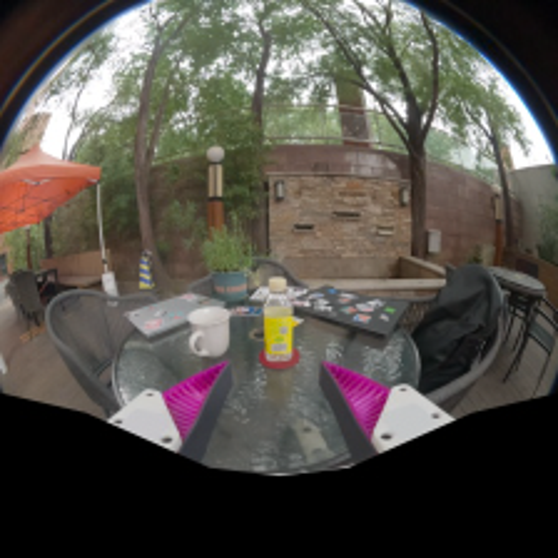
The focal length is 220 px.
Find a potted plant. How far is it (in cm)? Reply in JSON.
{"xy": [227, 252], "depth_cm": 77.6}
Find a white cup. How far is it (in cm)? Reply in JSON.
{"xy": [210, 327], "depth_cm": 42.7}
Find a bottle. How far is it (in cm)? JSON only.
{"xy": [282, 310], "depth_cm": 40.2}
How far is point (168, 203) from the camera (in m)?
2.891
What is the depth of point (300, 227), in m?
3.342
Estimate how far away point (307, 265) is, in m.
3.499
